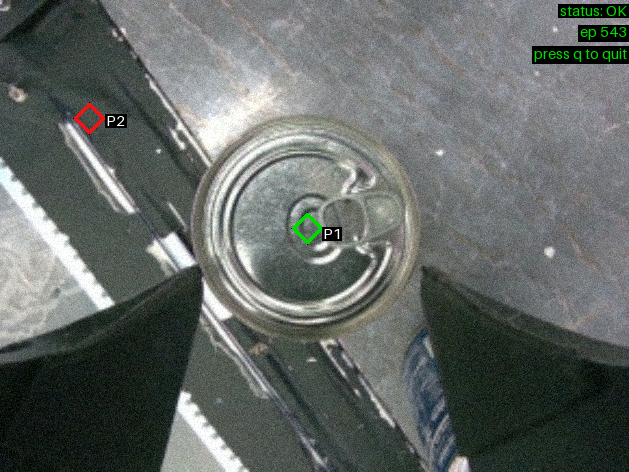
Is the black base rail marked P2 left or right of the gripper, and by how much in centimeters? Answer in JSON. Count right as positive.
{"right_cm": -14.4}

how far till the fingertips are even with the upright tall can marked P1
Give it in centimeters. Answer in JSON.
{"value_cm": 1.3}

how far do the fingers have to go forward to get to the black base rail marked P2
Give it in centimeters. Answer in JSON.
{"value_cm": 13.5}

